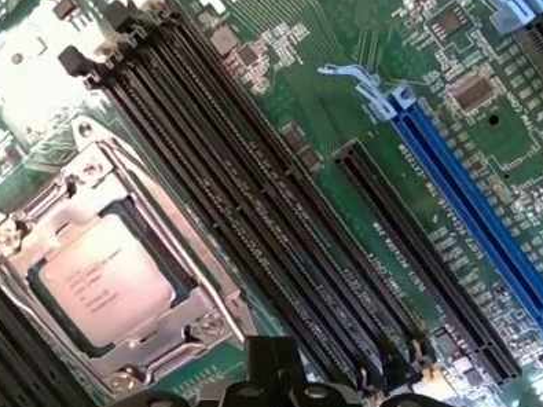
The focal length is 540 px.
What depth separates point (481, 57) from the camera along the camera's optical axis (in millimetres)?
162

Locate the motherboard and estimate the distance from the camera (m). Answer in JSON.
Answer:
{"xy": [474, 127], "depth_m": 0.167}

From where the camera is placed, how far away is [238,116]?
171mm

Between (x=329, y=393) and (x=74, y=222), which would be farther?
(x=74, y=222)

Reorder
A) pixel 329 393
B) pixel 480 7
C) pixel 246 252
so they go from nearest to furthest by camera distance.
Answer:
pixel 329 393, pixel 480 7, pixel 246 252

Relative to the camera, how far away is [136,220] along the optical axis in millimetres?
186

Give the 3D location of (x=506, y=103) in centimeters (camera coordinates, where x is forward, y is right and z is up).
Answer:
(16.4, 6.8, 2.9)

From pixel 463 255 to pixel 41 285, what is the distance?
0.490 feet

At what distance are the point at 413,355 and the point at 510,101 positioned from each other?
83 mm

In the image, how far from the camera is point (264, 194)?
177 millimetres

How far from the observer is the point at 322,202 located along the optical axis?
6.86 inches

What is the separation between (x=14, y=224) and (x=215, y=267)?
0.077 metres

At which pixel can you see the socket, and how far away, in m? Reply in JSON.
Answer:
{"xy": [109, 277], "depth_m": 0.189}

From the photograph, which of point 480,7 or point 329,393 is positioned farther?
point 480,7

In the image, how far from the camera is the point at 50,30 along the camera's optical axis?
0.588 ft

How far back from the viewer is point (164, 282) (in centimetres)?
18.7

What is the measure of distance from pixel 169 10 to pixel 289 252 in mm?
85

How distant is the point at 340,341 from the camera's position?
184mm

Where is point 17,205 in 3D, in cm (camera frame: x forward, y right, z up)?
(19.7, -9.6, -0.1)
